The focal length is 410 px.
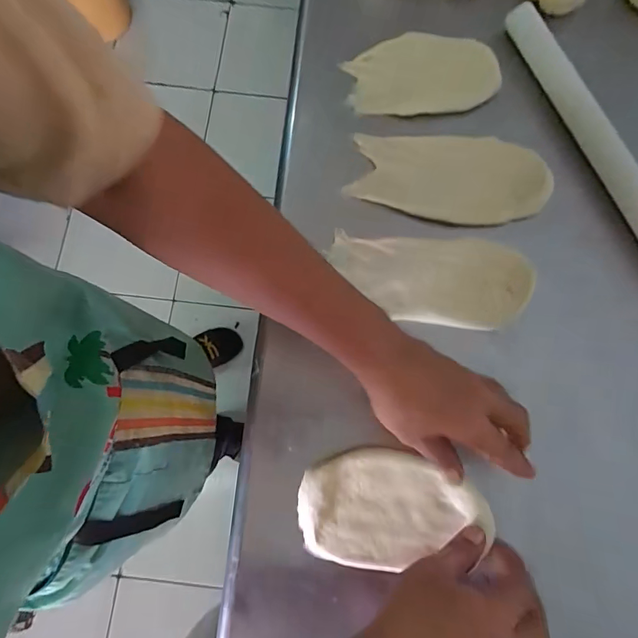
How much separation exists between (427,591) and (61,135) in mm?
349

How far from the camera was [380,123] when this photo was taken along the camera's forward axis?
1.497ft

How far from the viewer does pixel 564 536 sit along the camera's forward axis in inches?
19.94

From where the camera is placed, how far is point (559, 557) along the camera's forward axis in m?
0.498

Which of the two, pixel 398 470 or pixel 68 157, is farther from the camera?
pixel 398 470

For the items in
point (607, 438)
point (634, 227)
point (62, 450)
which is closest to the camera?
point (62, 450)

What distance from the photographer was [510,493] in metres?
0.549

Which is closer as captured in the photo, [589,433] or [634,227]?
[634,227]

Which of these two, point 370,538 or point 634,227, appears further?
point 634,227

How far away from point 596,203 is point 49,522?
23.04 inches

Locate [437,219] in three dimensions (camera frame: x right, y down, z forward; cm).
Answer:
(12.3, -10.3, 42.5)

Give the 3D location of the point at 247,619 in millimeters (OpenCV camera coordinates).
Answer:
(-78, 326, 447)

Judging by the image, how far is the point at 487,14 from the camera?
1.613 feet

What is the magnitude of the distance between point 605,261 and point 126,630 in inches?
43.25

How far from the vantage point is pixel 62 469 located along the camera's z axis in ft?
0.834

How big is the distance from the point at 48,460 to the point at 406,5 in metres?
0.611

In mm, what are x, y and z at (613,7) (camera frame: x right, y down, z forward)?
(391, -413, 547)

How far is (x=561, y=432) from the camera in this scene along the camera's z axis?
53.9 cm

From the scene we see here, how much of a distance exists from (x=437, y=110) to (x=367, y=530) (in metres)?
0.438

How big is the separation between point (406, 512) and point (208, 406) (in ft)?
1.394

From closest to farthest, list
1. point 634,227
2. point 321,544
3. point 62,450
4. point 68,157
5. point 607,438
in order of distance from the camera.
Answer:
point 68,157, point 62,450, point 321,544, point 634,227, point 607,438

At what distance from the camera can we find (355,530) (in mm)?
353

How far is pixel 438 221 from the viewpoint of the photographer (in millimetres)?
426
